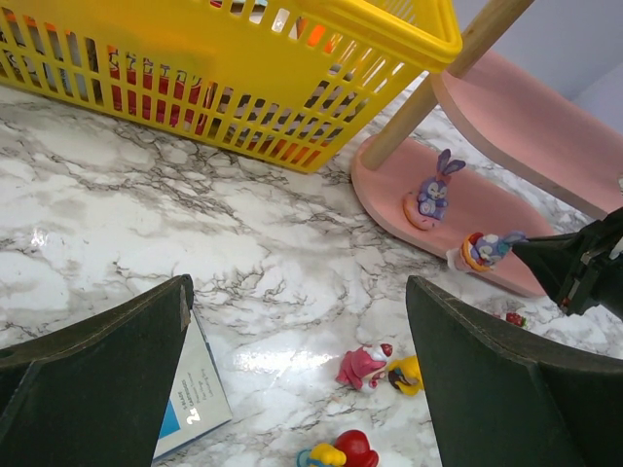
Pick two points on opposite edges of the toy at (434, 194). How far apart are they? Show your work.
Physical size ≈ 10.2 cm
Edge pixels: (411, 223), (463, 161)
Size in the image = sqrt((463 - 411)^2 + (223 - 161)^2) = 81 px
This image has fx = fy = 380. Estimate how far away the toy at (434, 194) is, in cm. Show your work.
Distance from the camera = focal length * physical size / size in the image = 380 * 10.2 / 81 = 47.9 cm
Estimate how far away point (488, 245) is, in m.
0.449
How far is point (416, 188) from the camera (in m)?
0.546
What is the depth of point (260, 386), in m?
0.366
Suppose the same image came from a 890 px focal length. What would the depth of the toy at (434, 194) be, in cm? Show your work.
Distance from the camera = focal length * physical size / size in the image = 890 * 10.2 / 81 = 112.1 cm
